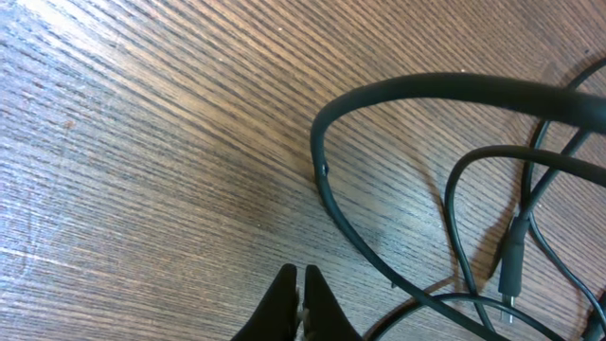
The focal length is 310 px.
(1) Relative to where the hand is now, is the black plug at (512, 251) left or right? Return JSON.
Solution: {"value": "right"}
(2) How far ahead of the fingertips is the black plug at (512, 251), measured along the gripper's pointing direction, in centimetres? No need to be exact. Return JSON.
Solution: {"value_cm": 5}
